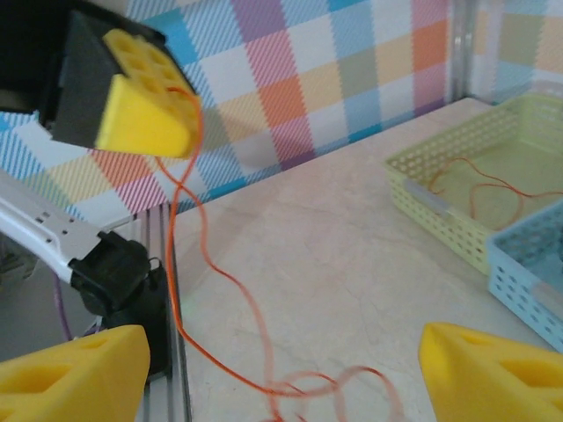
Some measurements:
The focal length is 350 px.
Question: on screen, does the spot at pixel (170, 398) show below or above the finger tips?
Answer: below

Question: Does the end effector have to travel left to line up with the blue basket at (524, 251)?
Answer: nope

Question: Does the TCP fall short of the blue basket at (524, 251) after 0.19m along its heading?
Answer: yep

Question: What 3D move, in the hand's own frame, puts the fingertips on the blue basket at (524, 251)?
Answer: right 0.278m, then down 0.139m, then forward 0.263m

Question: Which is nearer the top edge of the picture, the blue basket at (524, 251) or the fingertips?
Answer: the blue basket at (524, 251)

